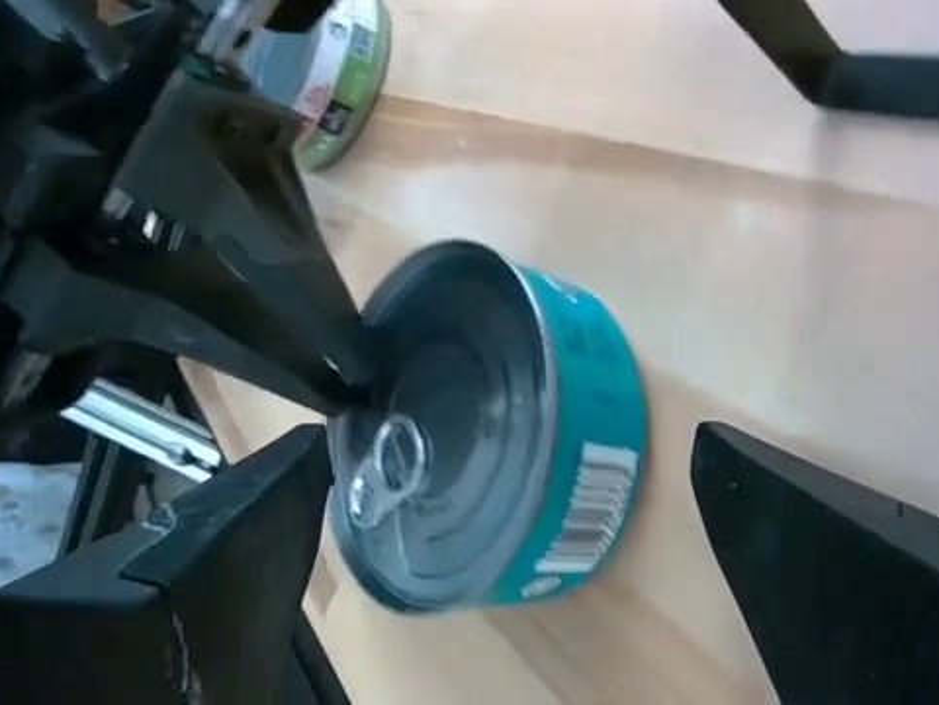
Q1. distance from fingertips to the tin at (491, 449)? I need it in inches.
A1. 1 in

